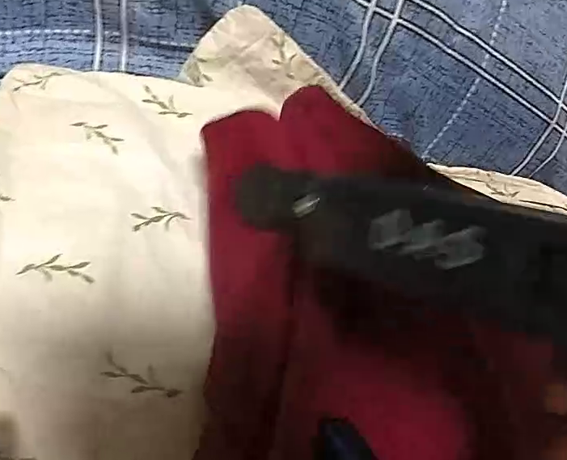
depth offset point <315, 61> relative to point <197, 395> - 13.1 centimetres
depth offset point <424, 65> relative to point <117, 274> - 11.2 centimetres
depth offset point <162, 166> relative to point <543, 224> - 13.5 centimetres
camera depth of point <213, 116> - 24.5 centimetres
